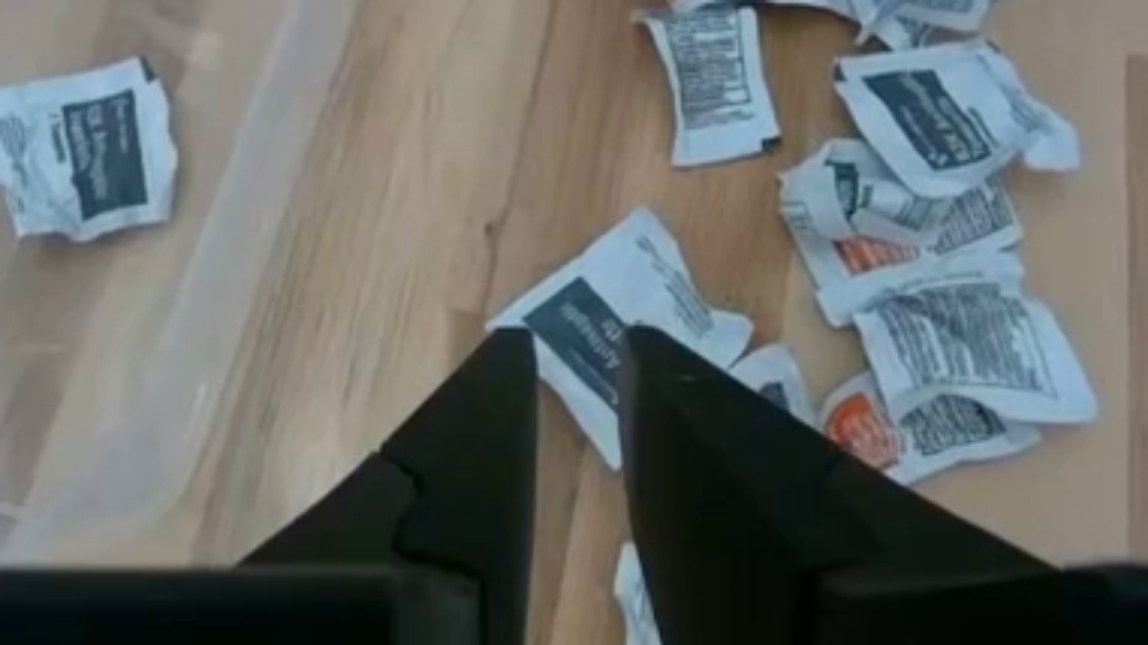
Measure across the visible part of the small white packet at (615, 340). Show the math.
Actual span ≈ 4.4 cm
Opposite edges: (557, 392), (689, 277)
Span in pixels = sqrt((689 - 557)^2 + (392 - 277)^2) = 175 px
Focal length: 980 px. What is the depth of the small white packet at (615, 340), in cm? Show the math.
Distance = focal length * actual span / span in pixels = 980 * 4.4 / 175 = 24.6 cm
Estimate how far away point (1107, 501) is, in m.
0.23
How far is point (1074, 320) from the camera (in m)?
0.25
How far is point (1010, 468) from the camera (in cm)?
23.7
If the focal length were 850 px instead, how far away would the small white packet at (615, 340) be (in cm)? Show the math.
Distance = focal length * actual span / span in pixels = 850 * 4.4 / 175 = 21.4 cm
